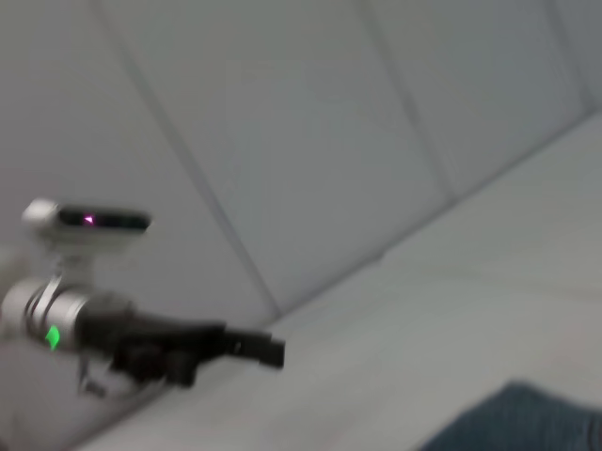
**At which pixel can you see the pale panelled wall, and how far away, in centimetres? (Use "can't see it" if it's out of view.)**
<281, 140>, 90 centimetres

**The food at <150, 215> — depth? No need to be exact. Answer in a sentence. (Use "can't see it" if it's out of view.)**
can't see it

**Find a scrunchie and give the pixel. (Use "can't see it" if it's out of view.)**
can't see it

